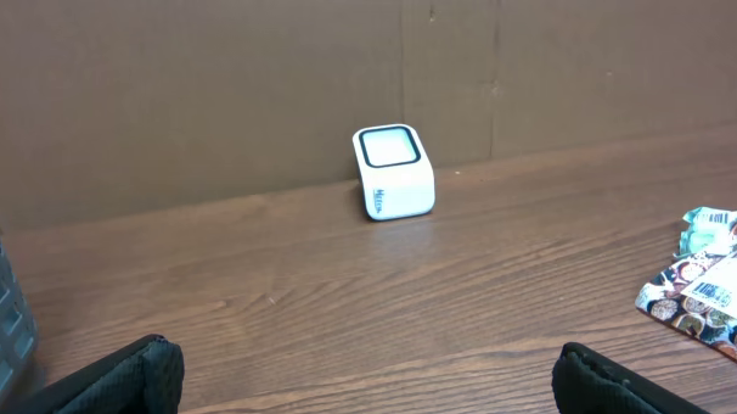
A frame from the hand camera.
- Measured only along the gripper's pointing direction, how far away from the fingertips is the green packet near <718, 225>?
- It's 269 millimetres.
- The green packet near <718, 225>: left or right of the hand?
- From what I can see, right.
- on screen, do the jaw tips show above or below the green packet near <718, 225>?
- The jaw tips appear below the green packet near <718, 225> in the picture.
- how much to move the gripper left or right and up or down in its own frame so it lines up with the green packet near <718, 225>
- Move the gripper 344 millimetres to the right and 99 millimetres down.
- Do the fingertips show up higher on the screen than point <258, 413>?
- Yes.
